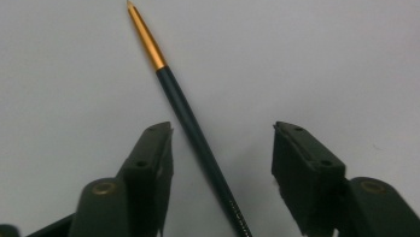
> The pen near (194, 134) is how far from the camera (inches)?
Approximately 5.1 in
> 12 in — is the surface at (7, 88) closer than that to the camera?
Yep
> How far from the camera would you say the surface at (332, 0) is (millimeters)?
Approximately 161 mm
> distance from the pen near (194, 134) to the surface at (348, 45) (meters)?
Approximately 0.106 m
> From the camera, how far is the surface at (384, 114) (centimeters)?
Approximately 15.6 cm
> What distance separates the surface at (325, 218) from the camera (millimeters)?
Approximately 75 mm
